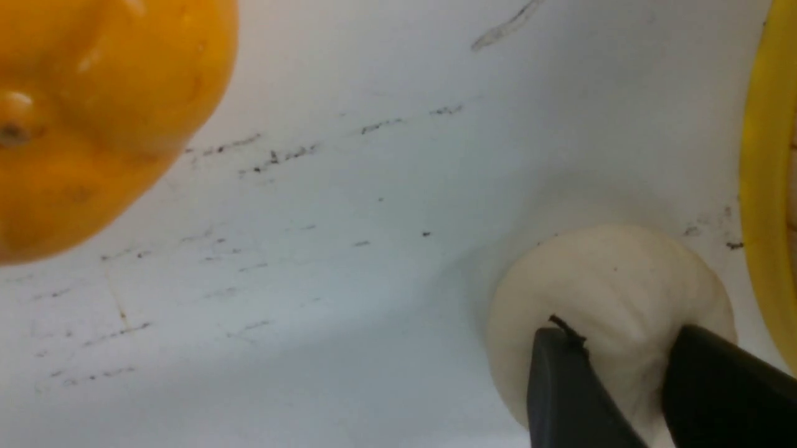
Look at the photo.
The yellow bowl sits 12.6 centimeters from the camera.
